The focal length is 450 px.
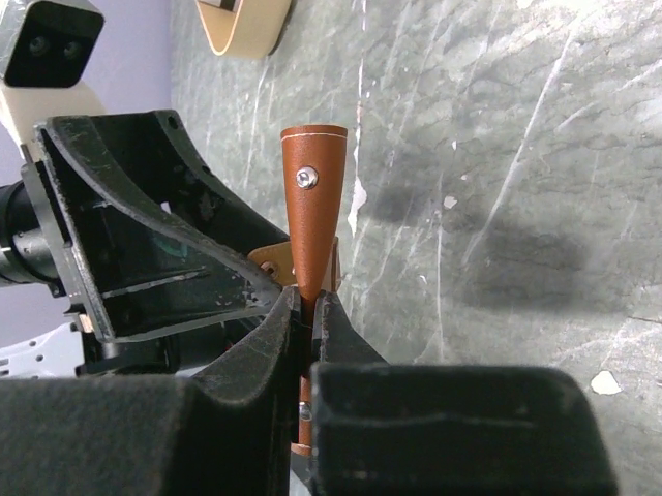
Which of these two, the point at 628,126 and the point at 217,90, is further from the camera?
the point at 217,90

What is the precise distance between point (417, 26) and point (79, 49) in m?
0.171

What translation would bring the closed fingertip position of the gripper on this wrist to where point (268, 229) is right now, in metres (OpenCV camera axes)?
(-0.028, -0.027, 0.088)

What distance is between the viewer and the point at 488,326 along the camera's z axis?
21.6cm

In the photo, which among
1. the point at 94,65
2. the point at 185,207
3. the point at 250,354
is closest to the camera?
the point at 250,354

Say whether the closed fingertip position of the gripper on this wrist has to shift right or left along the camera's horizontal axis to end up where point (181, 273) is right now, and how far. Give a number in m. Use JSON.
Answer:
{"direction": "left", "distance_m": 0.061}

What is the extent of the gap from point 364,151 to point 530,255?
133mm

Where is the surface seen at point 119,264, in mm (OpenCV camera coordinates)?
(-94, 7, 200)

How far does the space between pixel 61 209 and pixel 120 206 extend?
0.026 m

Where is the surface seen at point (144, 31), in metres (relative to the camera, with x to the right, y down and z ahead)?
(-0.284, -0.329, 0.677)

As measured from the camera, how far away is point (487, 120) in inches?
8.19

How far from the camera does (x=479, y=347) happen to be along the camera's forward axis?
0.726 feet

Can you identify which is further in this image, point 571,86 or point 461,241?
point 461,241

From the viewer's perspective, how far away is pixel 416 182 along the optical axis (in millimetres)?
251

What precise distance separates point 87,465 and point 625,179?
0.183 meters

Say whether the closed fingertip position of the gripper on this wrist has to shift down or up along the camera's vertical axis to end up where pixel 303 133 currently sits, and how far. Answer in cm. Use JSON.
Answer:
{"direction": "up", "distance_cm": 5.2}

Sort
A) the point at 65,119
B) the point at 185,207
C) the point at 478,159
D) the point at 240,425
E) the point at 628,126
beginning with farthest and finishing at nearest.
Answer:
the point at 185,207 → the point at 478,159 → the point at 65,119 → the point at 628,126 → the point at 240,425

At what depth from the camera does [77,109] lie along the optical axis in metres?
0.221

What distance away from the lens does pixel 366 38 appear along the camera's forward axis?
27.9 centimetres

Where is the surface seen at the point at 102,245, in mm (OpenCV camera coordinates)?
(-99, -1, 194)

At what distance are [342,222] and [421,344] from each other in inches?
4.06

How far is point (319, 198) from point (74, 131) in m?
0.118

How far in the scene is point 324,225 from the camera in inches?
5.31

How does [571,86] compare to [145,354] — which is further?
[145,354]

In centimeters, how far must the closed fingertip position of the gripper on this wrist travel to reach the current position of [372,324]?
15.3

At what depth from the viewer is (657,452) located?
15.7 cm

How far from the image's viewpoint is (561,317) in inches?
7.26
